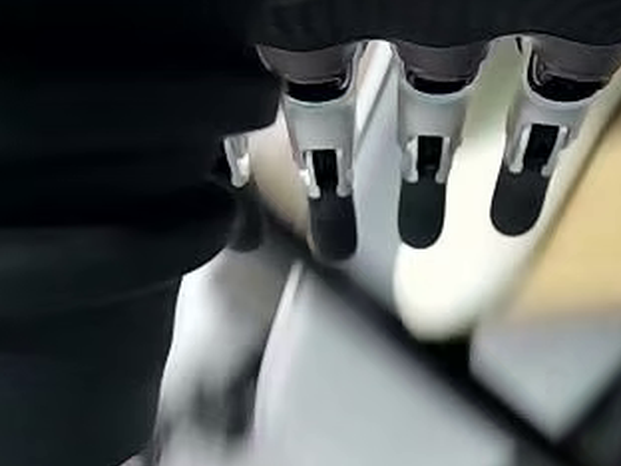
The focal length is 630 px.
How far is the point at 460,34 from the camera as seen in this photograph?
90mm

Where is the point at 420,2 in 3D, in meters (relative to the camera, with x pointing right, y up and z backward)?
(0.014, 0.028, -0.082)

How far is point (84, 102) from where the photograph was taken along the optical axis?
0.184 feet

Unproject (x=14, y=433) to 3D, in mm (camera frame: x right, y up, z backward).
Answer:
(-31, -21, -68)

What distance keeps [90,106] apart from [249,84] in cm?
1.5

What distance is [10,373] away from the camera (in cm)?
6.6

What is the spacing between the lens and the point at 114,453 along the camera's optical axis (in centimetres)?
7.6

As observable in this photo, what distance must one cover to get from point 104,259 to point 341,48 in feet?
0.280

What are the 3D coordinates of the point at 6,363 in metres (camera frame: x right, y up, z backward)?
(-0.030, -0.013, -0.065)

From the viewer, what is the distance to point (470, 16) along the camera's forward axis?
0.084 metres

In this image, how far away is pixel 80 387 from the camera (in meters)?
0.070

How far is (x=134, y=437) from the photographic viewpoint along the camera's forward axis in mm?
77

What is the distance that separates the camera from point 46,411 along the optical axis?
0.069m

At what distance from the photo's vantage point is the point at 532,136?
6.58 inches
